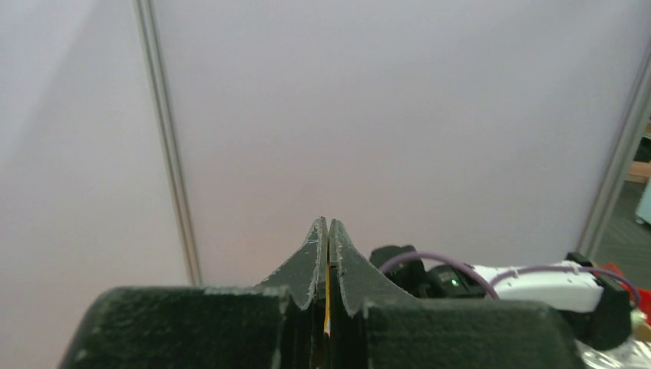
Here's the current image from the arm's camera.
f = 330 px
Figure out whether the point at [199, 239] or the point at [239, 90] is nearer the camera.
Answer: The point at [239, 90]
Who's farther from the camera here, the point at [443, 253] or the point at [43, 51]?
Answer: The point at [443, 253]
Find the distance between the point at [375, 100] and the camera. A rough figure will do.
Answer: 29 inches
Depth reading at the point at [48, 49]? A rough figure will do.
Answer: 22 inches
